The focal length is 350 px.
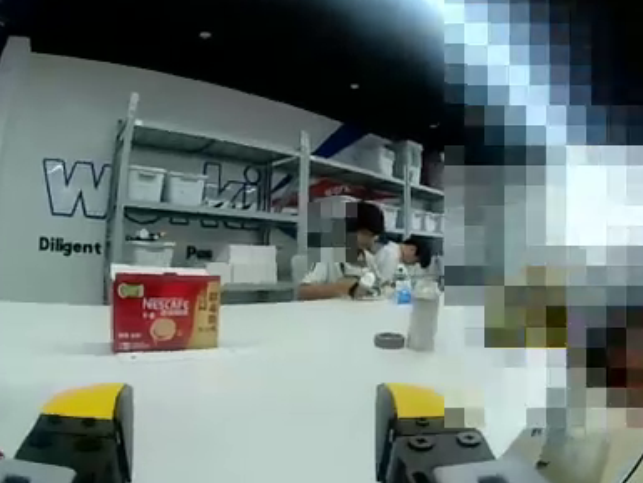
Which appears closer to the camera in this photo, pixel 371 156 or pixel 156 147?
pixel 156 147

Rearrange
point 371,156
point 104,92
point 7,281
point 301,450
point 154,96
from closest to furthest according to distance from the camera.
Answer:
point 301,450, point 7,281, point 104,92, point 154,96, point 371,156

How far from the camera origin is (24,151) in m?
1.945

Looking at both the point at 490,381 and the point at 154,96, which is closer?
the point at 490,381

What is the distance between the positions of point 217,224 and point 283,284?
2.910 feet

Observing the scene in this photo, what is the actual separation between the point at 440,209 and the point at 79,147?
4520 millimetres

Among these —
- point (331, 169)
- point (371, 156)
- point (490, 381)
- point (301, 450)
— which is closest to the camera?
point (301, 450)

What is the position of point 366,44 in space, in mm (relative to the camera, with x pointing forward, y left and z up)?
(2659, -438, 1651)

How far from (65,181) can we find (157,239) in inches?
38.87

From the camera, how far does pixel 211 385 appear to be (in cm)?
54.9

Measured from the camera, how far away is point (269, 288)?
2707 millimetres

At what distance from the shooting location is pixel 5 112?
1.670 m

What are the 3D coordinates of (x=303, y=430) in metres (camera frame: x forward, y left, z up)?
(0.422, 0.016, -0.250)

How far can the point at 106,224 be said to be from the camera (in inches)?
96.49

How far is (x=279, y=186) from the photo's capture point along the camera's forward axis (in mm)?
3558

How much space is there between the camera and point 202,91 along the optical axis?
301.9cm

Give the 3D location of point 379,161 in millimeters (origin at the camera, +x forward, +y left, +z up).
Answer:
(3856, -668, 883)

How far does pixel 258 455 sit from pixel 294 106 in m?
3.829

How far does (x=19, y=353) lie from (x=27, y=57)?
9.253 ft

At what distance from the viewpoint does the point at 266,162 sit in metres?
3.355

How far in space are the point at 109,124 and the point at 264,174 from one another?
1582mm

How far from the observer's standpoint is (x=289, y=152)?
9.731ft
